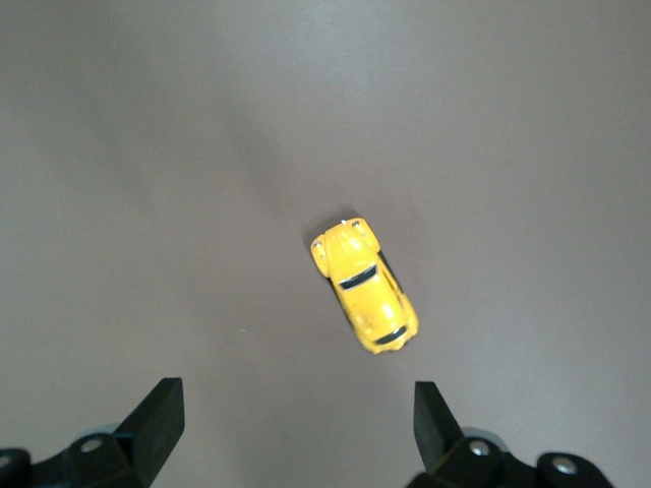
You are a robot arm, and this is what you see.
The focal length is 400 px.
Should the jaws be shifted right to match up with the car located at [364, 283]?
Yes.

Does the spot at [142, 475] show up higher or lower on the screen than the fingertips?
Lower.

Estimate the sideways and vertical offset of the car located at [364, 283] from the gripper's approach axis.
3.7 centimetres to the right and 2.1 centimetres up.

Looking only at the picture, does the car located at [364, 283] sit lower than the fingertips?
No.

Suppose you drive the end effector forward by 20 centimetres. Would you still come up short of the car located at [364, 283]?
No.

